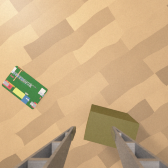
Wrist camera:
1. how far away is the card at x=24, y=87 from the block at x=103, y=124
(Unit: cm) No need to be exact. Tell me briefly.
The estimated distance from the card at x=24, y=87 to the block at x=103, y=124 is 18 cm.
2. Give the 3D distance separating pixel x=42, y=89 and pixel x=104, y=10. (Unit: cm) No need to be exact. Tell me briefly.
The direct distance between pixel x=42, y=89 and pixel x=104, y=10 works out to 21 cm.
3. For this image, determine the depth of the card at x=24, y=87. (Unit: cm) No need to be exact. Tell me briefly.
The distance from the camera to the card at x=24, y=87 is 25 cm.
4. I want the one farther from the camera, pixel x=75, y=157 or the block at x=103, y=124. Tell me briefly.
Of pixel x=75, y=157 and the block at x=103, y=124, the more remote from the camera is pixel x=75, y=157.
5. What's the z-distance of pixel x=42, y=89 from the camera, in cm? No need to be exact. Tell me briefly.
Pixel x=42, y=89 appears at a camera distance of 25 cm.
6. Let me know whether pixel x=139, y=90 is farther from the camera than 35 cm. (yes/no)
No.
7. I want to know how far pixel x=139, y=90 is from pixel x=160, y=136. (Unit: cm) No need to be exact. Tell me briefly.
As the crow flies, pixel x=139, y=90 to pixel x=160, y=136 is 11 cm.
